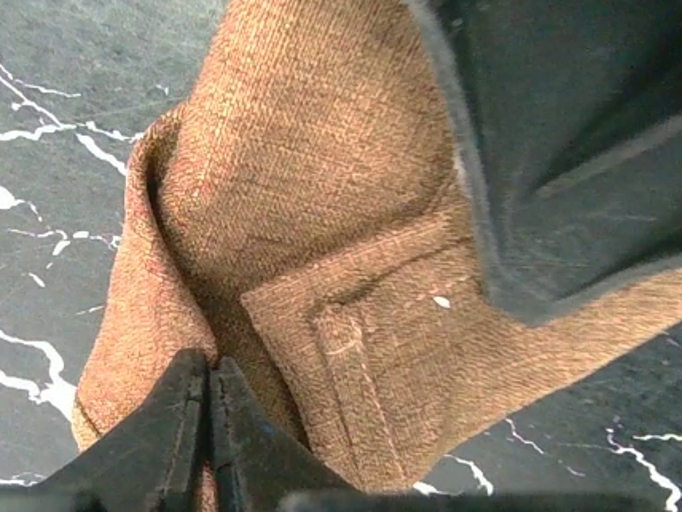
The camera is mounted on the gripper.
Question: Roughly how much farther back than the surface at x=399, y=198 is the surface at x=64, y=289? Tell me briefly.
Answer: Approximately 0.024 meters.

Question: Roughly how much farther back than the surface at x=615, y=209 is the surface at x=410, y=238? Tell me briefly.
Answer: Approximately 0.027 meters.

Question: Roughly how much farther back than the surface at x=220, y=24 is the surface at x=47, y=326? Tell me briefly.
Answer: Approximately 0.042 meters.

